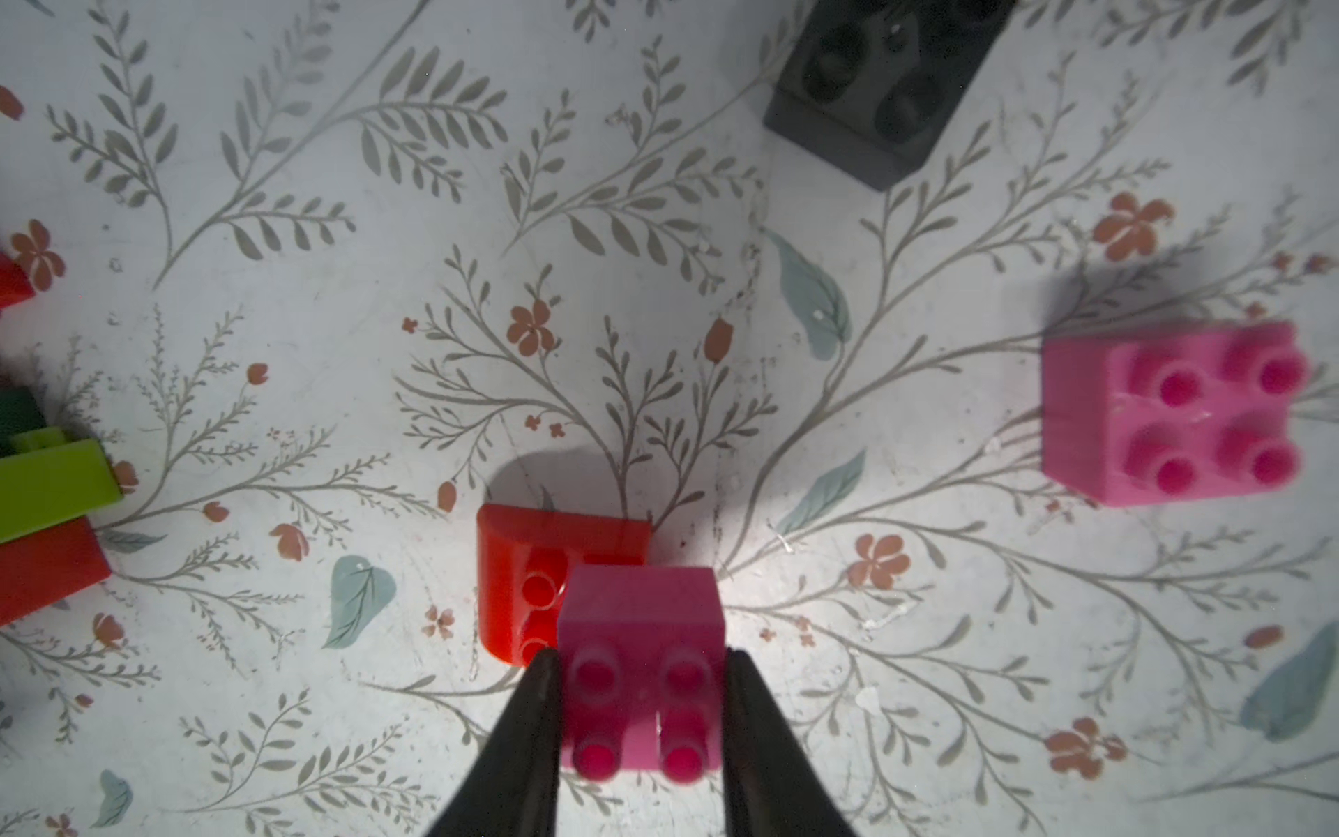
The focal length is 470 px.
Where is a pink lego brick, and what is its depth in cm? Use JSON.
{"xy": [644, 617], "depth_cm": 8.6}
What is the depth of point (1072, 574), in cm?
12.0
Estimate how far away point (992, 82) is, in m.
0.10
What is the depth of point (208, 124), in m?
0.12
